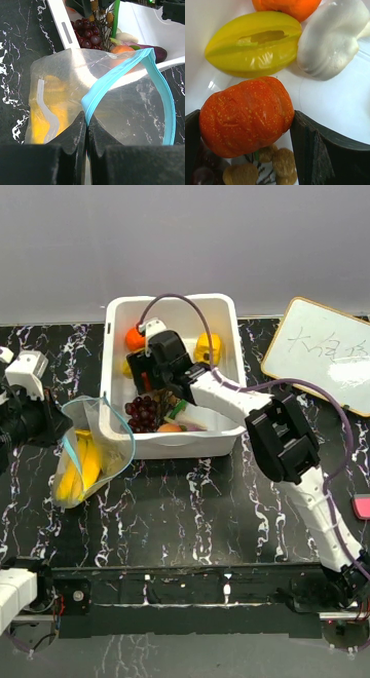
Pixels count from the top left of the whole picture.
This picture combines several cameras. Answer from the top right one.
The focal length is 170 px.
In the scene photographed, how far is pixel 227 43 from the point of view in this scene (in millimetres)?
147

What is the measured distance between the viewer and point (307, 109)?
0.189 meters

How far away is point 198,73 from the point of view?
173 millimetres

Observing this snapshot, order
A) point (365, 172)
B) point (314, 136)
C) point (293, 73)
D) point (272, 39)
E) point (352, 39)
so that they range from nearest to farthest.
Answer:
point (365, 172) < point (314, 136) < point (272, 39) < point (352, 39) < point (293, 73)

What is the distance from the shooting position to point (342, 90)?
0.195 metres

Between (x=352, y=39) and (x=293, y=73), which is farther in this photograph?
(x=293, y=73)

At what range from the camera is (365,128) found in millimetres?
192

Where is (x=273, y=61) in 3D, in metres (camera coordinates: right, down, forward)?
(-0.004, -0.027, 0.148)

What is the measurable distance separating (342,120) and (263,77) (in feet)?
0.362

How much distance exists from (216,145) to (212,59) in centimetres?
8.7

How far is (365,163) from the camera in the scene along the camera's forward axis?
0.181 feet

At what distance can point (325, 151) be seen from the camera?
0.079 meters

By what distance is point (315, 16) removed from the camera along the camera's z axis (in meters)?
0.138

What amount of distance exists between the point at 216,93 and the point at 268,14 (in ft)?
0.290

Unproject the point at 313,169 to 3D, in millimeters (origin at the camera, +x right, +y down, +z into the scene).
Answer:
(19, 42, 93)

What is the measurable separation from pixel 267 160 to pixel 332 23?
0.130 m

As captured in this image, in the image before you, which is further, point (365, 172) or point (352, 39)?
point (352, 39)
